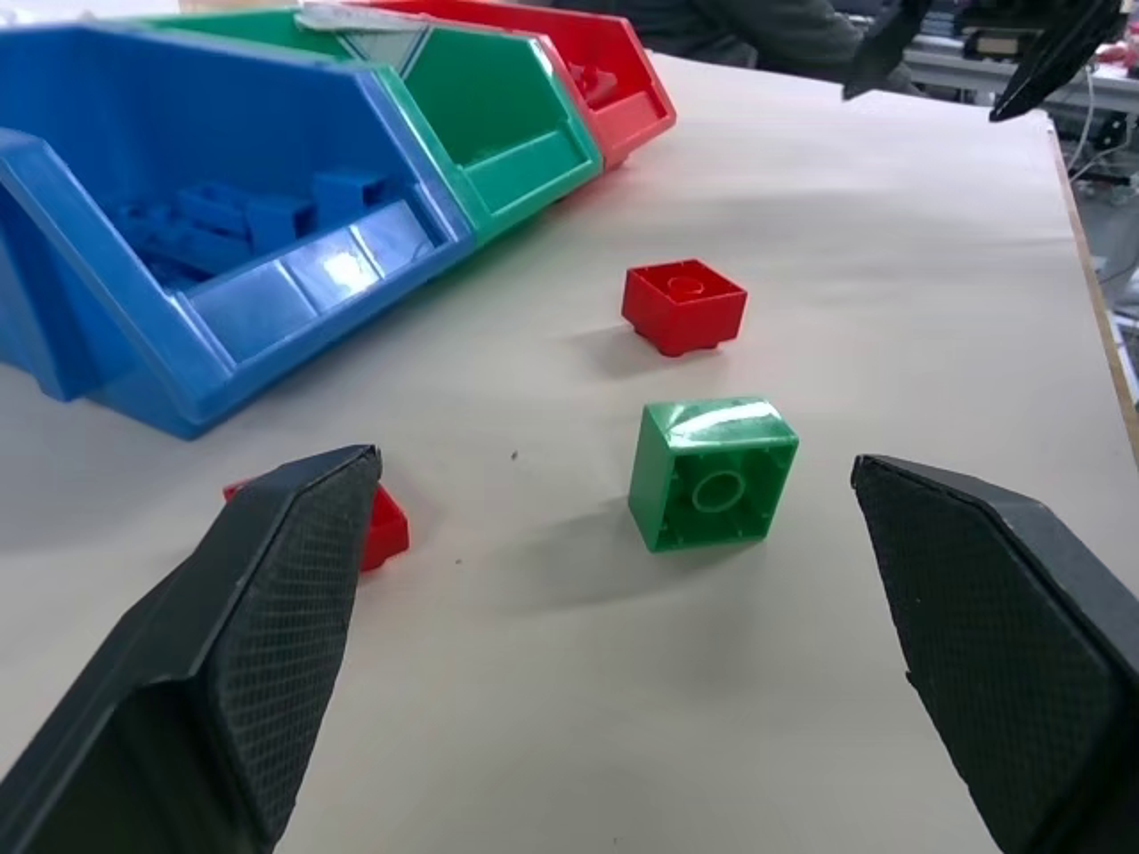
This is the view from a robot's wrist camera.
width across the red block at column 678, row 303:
44 millimetres.
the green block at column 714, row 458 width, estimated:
37 millimetres.
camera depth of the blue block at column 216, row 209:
262 millimetres.
